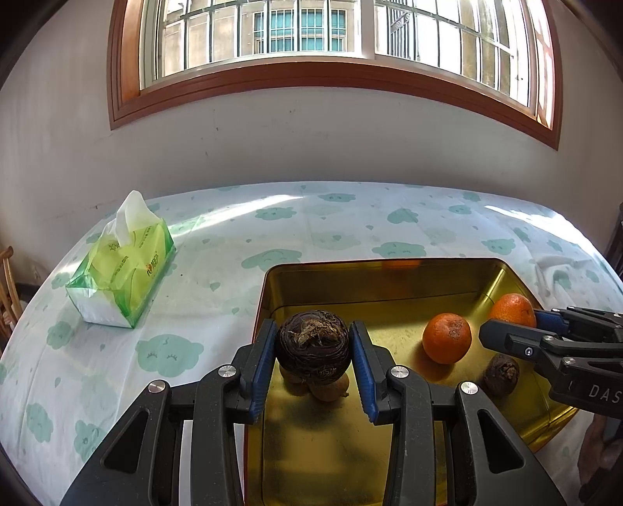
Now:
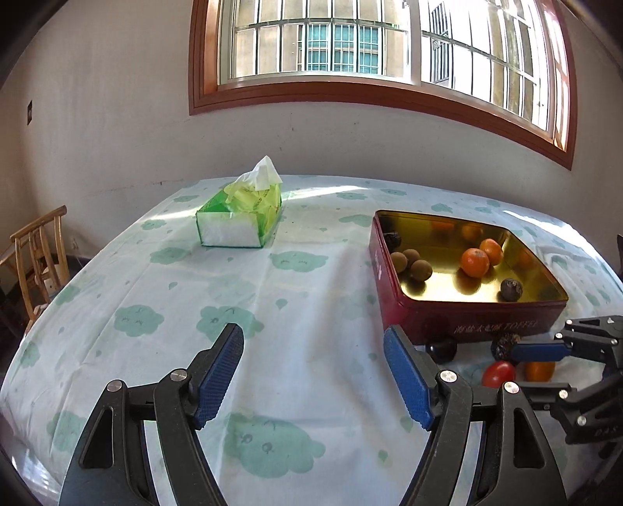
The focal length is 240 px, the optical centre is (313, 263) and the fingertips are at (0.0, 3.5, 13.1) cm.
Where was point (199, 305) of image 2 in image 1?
[74, 416]
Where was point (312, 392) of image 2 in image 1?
out of view
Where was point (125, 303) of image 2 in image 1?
[30, 398]
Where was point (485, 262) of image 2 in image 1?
[464, 342]
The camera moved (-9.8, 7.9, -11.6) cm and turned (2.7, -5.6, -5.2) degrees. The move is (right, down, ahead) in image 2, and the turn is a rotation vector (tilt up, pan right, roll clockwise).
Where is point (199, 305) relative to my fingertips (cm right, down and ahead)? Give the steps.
Match in image 1: (74, 416)
Lens distortion: too large to triangulate
Depth by eye ~ 22.4 cm
Right of the camera ~ -11.6 cm
Down from the camera ~ 4.3 cm
From the fingertips = (right, down, depth) - fingertips = (-11.6, 4.3, 22.4) - (0.0, 3.5, 13.1) = (-11.6, 0.8, 9.3) cm
Between the fingers? no
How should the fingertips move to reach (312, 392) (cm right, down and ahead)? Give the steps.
Match in image 1: out of view, so can't triangulate
Depth by eye ~ 15.4 cm
Right of the camera ~ -0.1 cm
Down from the camera ~ 9.2 cm
From the fingertips = (right, down, depth) - fingertips = (-0.1, 9.2, 15.4) - (0.0, 3.5, 13.1) = (-0.1, 5.7, 2.3) cm
Between the fingers? no
